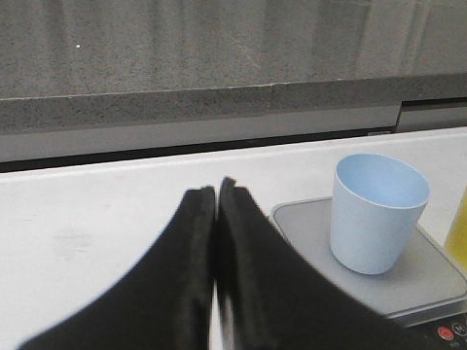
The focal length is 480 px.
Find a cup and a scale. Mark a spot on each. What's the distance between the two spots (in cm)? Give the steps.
Cup: at (384, 195), depth ~ 41.0 cm
Scale: at (425, 293), depth ~ 39.2 cm
Offset across the image ~ 8.0 cm
Depth offset = 41.0 - 39.2 = 1.8 cm
Distance = sqrt(offset across the image**2 + depth offset**2) = sqrt(8.0**2 + 1.8**2) = 8.2 cm
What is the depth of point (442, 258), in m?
0.43
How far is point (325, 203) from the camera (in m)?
0.48
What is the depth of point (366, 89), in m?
0.64
